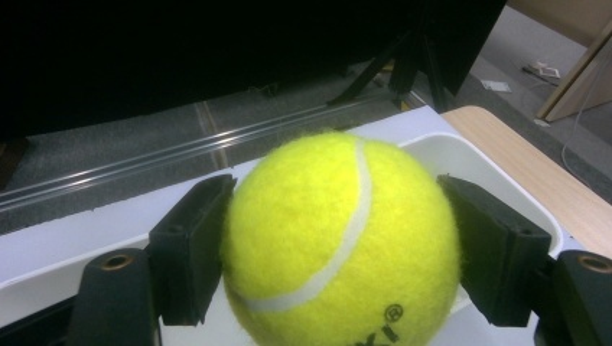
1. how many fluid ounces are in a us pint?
there are 16 fluid ounces in a us pint.
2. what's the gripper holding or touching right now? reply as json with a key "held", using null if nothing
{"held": "tennis ball"}
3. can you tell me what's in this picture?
a fuzzy yellow tennis ball sits between two dark gripper fingers above a white container, with a carpeted floor in the background.
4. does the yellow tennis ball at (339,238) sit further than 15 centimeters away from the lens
no
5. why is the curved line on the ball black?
it's actually white, not black
